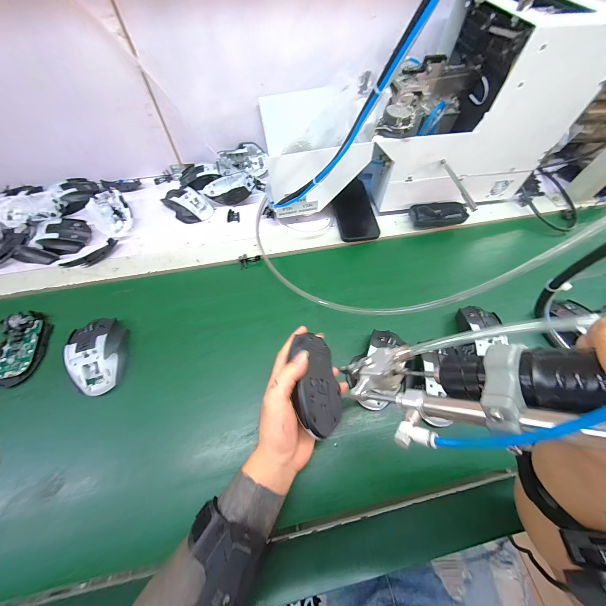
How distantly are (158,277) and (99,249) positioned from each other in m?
0.15

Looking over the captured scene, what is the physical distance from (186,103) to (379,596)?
89.4 cm

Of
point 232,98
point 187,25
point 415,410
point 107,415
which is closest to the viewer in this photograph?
point 415,410

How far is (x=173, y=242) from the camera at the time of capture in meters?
0.51

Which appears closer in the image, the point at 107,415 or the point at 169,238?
the point at 107,415

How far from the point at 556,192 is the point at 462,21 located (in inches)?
15.86

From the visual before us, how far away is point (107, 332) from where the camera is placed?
39.3 cm

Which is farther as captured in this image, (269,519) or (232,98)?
(232,98)

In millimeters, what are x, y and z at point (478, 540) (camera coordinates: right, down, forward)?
(200, 271, 293)

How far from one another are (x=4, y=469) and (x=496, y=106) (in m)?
0.85

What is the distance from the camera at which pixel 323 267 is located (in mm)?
629

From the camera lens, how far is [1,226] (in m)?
0.51

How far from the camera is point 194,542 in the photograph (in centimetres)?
23.3

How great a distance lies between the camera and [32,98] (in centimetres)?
49.4

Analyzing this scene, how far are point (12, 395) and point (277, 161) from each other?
1.732 ft

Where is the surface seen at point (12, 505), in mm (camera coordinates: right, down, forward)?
(-355, 248, 313)

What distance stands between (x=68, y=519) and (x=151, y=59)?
0.69 m

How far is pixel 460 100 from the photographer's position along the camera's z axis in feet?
1.51

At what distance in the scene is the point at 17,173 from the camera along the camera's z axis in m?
0.57

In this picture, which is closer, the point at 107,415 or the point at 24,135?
the point at 107,415

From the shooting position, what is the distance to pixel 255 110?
1.746 feet

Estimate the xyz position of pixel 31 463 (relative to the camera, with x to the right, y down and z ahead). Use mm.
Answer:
(-345, 204, 326)

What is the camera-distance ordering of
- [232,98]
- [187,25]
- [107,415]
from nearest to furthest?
[107,415]
[187,25]
[232,98]
